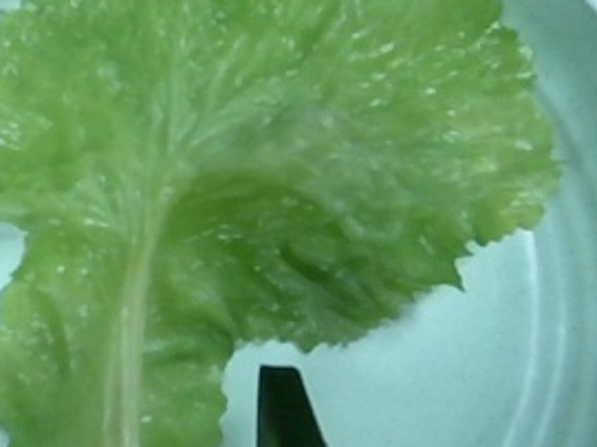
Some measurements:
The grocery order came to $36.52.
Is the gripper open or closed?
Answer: Can't tell; only one dark tip is visible.
How far does the camera sit from the lettuce seen at (256, 128)? Report lengths in millimetres.
Answer: Its depth is about 179 millimeters.
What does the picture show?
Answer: A ruffled green leaf that looks like lettuce lies on a pale, bluish-green surface with a curved rim, with a dark gripper tip at the bottom.
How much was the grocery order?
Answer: The grocery order was $36.52.
Let me check the distance from the surface at (509, 210) to the lettuce seen at (256, 128). Report lengths in millimetres.
Answer: approx 52 millimeters
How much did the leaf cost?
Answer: Can't tell from the photo.
